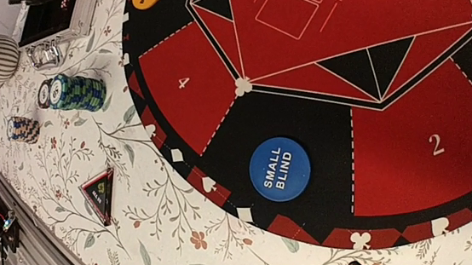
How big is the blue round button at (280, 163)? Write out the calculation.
Real span ≈ 4.8 cm
Opposite edges: (280, 137), (280, 201)
Span in pixels = 201 - 137 = 64 px
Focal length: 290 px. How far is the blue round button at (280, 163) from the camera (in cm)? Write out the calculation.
Depth = focal length × real span / span in pixels = 290 × 4.8 / 64 = 21.8 cm
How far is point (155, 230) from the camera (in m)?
0.277
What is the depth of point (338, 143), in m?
0.196
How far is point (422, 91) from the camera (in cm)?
16.6
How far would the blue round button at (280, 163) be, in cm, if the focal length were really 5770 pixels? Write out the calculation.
Depth = focal length × real span / span in pixels = 5770 × 4.8 / 64 = 432.8 cm
